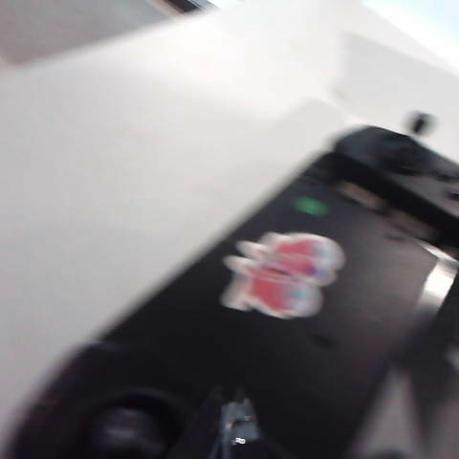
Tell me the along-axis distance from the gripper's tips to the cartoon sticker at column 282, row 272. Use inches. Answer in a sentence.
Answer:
Ignoring sideways offset, the cartoon sticker at column 282, row 272 is ahead of the fingertips along the approach axis by 2.7 in.
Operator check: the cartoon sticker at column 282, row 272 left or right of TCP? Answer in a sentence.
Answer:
The cartoon sticker at column 282, row 272 is positioned to the gripper's right.
